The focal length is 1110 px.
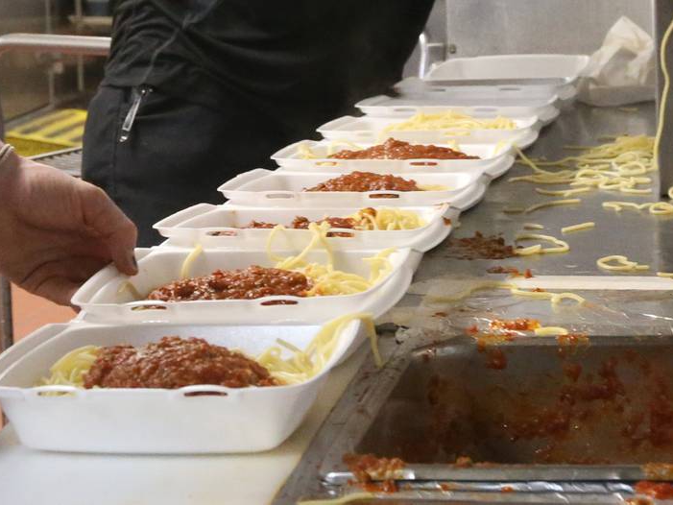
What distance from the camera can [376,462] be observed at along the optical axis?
3.62 feet

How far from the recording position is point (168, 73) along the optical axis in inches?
118

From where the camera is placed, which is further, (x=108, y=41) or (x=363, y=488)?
(x=108, y=41)

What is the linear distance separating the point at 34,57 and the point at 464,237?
6658 mm

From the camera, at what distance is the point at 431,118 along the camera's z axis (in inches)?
116

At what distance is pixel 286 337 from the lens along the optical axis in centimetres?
137

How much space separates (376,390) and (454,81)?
9.22 ft

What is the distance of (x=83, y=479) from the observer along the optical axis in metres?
1.13

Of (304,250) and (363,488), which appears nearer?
(363,488)

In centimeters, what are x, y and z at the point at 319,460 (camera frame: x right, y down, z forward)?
(-2, 21, 114)

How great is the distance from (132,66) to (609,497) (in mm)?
2284

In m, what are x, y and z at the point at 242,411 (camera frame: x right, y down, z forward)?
(-0.10, 0.16, 1.13)

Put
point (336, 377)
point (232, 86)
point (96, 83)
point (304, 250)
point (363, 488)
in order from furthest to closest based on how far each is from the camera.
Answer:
point (96, 83) > point (232, 86) > point (304, 250) > point (336, 377) > point (363, 488)

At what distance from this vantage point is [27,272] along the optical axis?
1788mm

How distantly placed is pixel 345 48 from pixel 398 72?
649 millimetres

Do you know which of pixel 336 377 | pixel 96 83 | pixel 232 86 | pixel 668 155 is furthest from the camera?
pixel 96 83

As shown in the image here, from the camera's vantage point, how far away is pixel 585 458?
1558mm

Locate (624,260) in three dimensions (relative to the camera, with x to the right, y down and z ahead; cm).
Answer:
(50, 1, 192)

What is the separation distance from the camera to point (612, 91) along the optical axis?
382 cm

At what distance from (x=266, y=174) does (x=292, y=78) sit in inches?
32.7

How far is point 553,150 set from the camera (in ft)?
9.93

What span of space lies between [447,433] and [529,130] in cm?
152

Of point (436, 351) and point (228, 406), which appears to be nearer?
point (228, 406)
